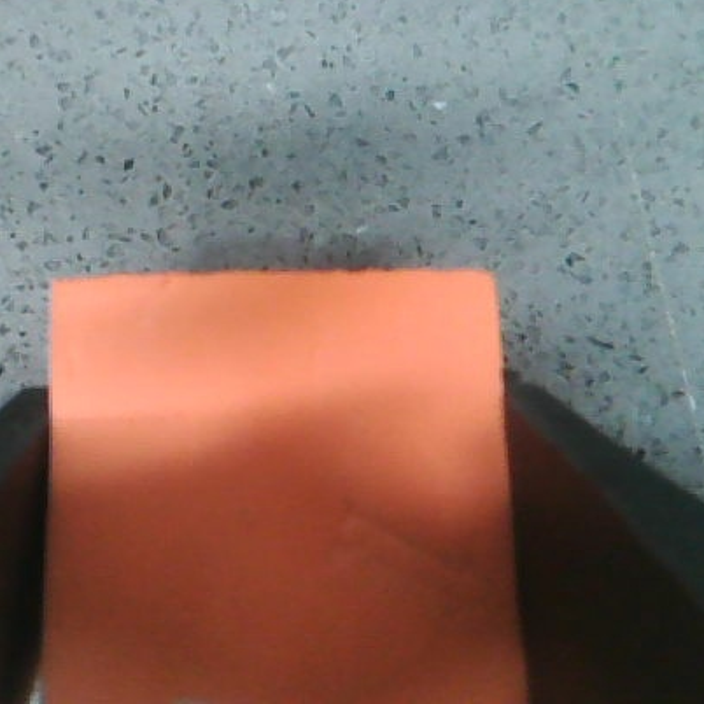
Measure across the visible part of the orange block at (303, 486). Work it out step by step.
Real size ≈ 5.6 cm
Edge pixels: (51, 486), (508, 486)
Size in the image = 508 − 51 = 457 px
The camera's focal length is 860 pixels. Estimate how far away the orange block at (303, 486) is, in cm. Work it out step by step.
Distance = focal length × real size / size in the image = 860 × 5.6 / 457 = 10.5 cm
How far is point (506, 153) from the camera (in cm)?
18.7
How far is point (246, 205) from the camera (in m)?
0.18
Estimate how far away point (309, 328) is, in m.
0.11
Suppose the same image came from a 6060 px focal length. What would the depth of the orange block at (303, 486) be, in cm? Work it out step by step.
Distance = focal length × real size / size in the image = 6060 × 5.6 / 457 = 74.3 cm
